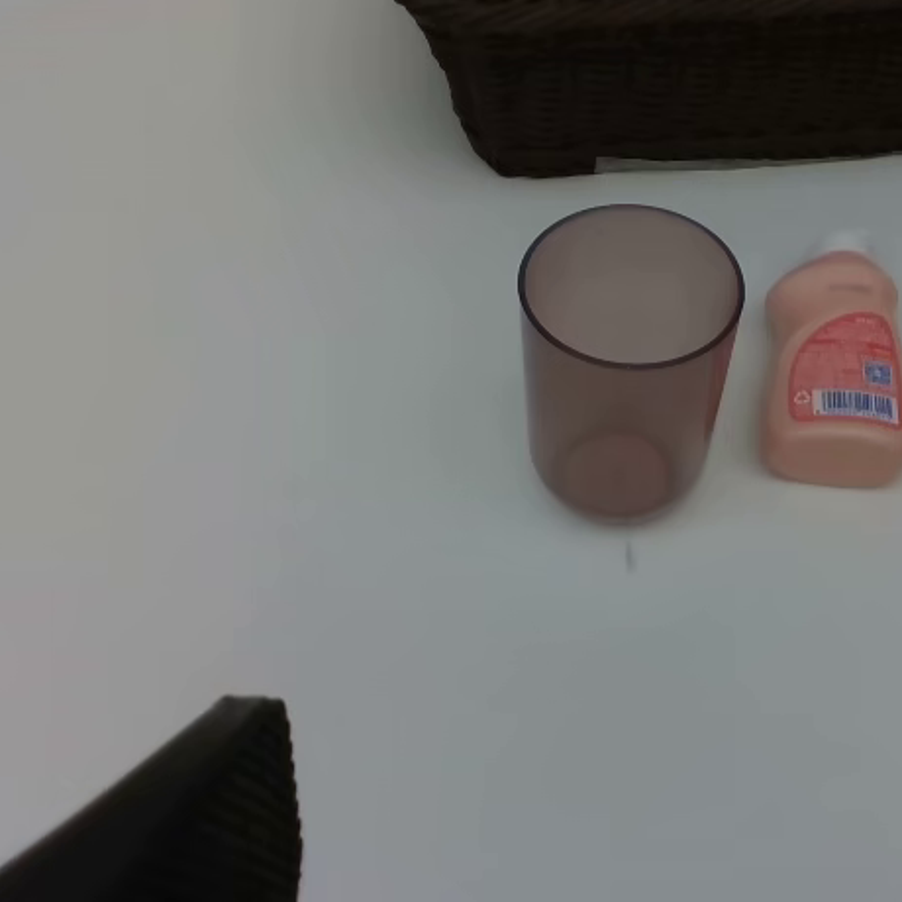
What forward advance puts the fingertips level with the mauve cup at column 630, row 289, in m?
0.262
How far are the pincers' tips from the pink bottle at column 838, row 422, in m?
0.303
